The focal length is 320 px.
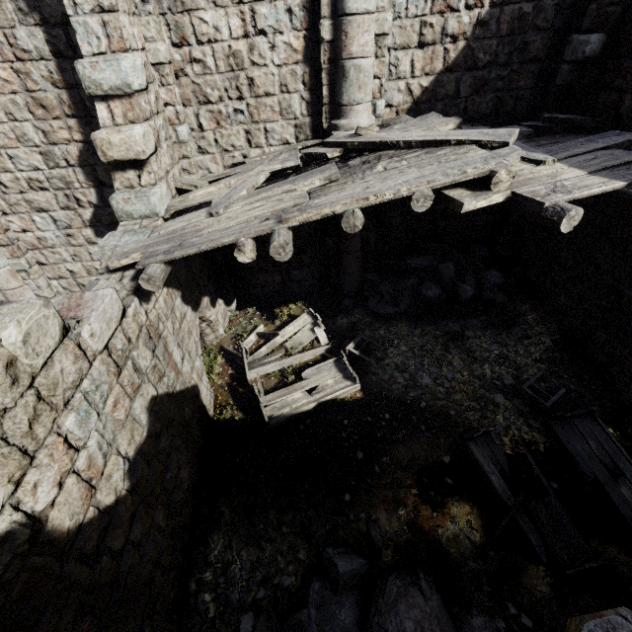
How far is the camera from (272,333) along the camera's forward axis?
332 inches

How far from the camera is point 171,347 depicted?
5809 mm

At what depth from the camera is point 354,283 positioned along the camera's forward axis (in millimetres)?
9195

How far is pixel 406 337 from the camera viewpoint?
8.23m

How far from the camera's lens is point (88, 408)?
350cm

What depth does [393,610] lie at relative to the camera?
4383mm

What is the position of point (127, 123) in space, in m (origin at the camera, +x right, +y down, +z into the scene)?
(-3.27, -3.34, 5.49)

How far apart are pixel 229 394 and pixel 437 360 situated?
5.13 metres

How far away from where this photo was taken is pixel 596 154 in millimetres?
4637

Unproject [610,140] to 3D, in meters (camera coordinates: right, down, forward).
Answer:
(4.57, -2.72, 4.90)

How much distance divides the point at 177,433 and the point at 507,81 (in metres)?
9.87

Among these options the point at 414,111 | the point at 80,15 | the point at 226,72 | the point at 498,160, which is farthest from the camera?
the point at 414,111

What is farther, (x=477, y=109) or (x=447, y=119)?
(x=477, y=109)

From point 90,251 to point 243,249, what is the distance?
6.86 meters

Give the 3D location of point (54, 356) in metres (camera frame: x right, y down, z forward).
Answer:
(-2.58, 0.40, 3.12)

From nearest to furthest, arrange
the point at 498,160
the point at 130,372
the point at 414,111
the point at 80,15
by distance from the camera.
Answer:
1. the point at 498,160
2. the point at 130,372
3. the point at 80,15
4. the point at 414,111

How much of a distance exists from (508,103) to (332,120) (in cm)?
406

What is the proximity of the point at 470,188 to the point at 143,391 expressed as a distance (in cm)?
540

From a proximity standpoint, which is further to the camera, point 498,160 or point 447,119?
point 447,119

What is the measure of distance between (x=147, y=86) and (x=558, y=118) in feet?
25.3

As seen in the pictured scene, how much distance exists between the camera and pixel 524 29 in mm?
6363

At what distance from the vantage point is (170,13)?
19.2 feet

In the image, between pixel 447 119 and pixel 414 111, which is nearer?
pixel 447 119
